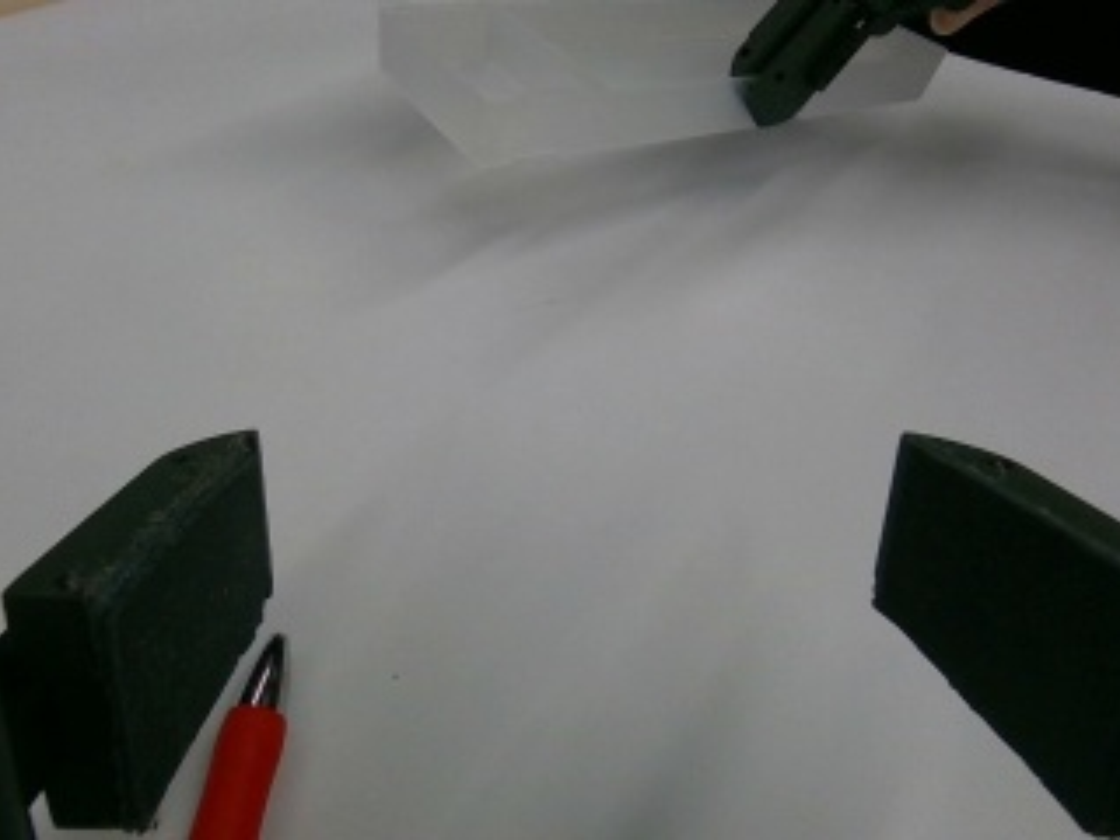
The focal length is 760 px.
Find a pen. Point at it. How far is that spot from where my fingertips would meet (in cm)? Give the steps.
Where the fingertips would meet: at (572, 470), depth: about 11.4 cm
Pen: at (253, 733), depth: about 13.4 cm
Forward = object depth - fingertip depth = 13.4 - 11.4 = 2.0 cm
Right of the fingertips: about -5.5 cm
Down from the fingertips: about 4.8 cm
Straight-line distance = sqrt(forward^2 + right^2 + down^2) = sqrt(2.0^2 + (-5.5)^2 + 4.8^2) = 7.6 cm
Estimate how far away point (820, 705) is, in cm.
15.8
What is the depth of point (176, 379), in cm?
20.6
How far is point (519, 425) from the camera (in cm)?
20.5
